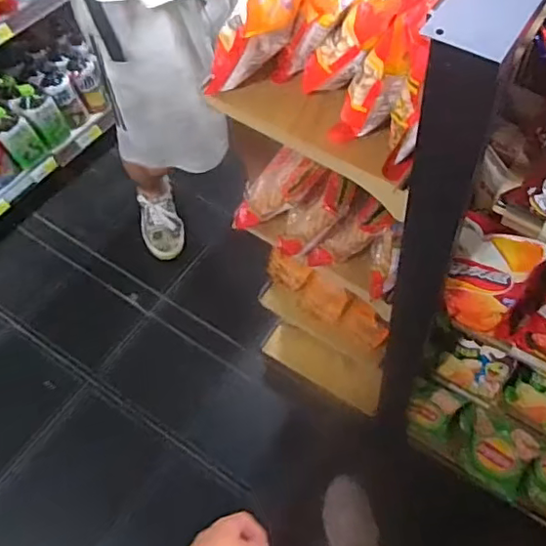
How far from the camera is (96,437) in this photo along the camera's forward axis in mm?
1709

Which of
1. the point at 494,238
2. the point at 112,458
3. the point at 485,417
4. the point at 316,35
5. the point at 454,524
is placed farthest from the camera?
the point at 112,458

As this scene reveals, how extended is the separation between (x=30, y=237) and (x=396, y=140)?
1.69 m

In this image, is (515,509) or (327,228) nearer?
(327,228)

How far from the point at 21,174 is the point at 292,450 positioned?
118.1 centimetres

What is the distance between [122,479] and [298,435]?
18.52 inches

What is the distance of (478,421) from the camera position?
1.28m

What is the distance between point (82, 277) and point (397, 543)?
116.2cm

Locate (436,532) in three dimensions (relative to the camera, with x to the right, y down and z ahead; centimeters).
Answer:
(41.2, 61.7, 145.2)

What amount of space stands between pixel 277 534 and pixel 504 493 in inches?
22.31

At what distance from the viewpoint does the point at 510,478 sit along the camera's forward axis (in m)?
1.30

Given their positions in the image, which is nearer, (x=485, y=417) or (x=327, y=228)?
(x=327, y=228)

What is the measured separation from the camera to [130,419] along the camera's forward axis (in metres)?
1.72

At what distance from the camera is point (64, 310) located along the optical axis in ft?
6.01

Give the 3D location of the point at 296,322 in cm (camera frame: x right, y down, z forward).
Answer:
(6.2, 9.6, 125.9)

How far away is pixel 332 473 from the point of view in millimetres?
1527

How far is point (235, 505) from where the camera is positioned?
62.28 inches

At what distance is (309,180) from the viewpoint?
78.0 centimetres

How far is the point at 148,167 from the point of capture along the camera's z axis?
1.37 meters

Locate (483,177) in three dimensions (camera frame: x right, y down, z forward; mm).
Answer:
(287, -130, 715)

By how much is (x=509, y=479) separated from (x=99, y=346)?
1168mm

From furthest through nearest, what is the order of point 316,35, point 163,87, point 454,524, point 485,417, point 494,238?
point 454,524
point 485,417
point 163,87
point 494,238
point 316,35
